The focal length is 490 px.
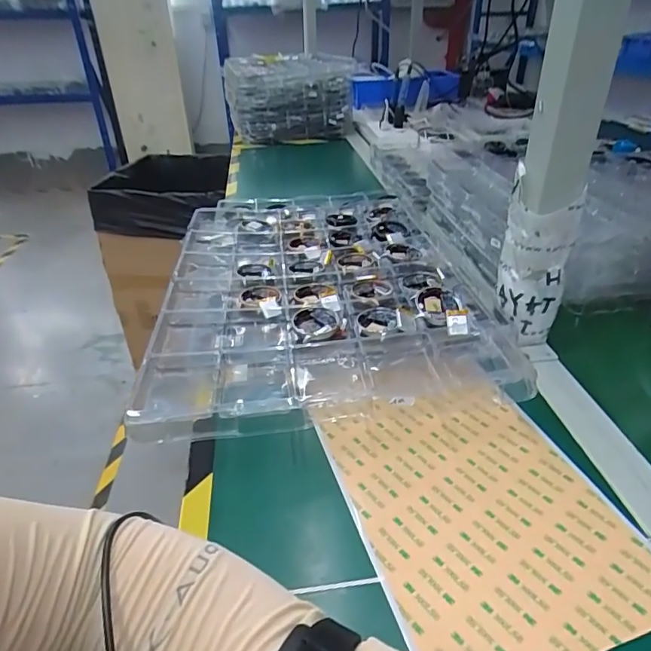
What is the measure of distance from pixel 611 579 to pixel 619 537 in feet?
0.102

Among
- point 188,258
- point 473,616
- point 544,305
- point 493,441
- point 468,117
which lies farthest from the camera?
point 468,117

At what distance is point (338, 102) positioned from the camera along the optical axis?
125.7 centimetres

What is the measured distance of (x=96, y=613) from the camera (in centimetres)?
21.8

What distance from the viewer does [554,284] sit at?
0.437 metres

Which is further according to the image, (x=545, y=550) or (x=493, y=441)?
(x=493, y=441)

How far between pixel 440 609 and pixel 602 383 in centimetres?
38.7

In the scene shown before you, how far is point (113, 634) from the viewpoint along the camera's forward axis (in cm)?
21.8

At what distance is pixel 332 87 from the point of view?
1.259 metres

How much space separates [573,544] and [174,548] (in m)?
0.242

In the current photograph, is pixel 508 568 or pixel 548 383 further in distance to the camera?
pixel 548 383

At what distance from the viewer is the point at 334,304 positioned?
0.481 m

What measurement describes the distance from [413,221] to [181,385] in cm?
41.1

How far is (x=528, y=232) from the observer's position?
0.420 meters

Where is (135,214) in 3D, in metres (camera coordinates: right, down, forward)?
(-0.518, -0.302, 1.322)

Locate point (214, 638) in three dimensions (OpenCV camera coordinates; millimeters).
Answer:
(-49, 138, 215)

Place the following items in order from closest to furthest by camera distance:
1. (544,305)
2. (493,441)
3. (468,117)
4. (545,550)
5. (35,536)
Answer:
(35,536) → (545,550) → (493,441) → (544,305) → (468,117)

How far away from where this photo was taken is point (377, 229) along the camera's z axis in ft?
2.146

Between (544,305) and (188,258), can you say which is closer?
(544,305)

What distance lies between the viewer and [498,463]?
0.363 meters

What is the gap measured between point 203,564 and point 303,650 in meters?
0.063

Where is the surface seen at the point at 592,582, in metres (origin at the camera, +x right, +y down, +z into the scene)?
(0.157, 0.152, 0.286)

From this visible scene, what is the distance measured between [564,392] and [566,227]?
154mm
